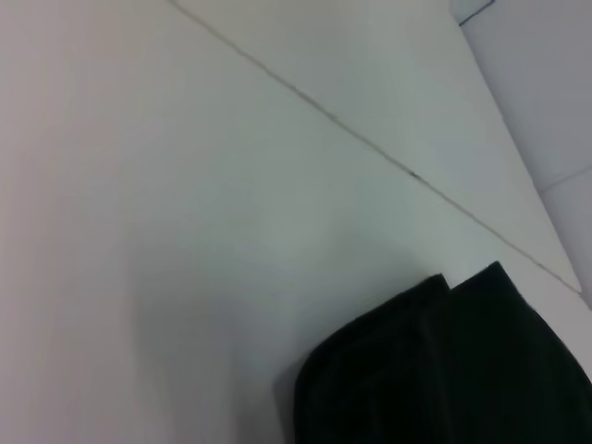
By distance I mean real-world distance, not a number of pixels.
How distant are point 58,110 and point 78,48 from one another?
3.7 centimetres

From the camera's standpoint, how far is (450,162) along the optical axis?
0.558 meters

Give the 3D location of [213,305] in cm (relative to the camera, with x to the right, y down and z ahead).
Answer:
(-2.8, 2.9, 20.7)

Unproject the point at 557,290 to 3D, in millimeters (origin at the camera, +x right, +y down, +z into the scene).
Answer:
(314, 76, 668)

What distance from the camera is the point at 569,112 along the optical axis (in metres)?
0.870

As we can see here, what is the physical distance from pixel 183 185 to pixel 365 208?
0.155m

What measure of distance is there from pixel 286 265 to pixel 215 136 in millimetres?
68

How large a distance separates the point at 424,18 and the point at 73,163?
727 mm

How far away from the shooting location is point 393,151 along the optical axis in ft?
1.453

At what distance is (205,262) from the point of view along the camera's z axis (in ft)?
0.706

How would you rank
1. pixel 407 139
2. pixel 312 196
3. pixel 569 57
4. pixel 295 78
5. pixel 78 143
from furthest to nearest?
pixel 569 57
pixel 407 139
pixel 295 78
pixel 312 196
pixel 78 143

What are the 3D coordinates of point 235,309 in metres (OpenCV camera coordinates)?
(-0.021, 0.032, 0.215)

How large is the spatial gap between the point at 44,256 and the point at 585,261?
2.649 ft

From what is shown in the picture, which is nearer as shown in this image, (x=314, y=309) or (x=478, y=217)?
(x=314, y=309)

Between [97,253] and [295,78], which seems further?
[295,78]

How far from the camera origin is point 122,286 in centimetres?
18.0

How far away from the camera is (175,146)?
0.771 feet

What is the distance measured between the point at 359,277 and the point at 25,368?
0.630ft

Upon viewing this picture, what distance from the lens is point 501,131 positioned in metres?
0.862

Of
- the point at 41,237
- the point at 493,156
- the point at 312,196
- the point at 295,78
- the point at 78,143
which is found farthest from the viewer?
the point at 493,156

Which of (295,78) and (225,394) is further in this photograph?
(295,78)

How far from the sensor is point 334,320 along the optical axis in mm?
265

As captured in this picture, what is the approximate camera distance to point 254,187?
10.50 inches
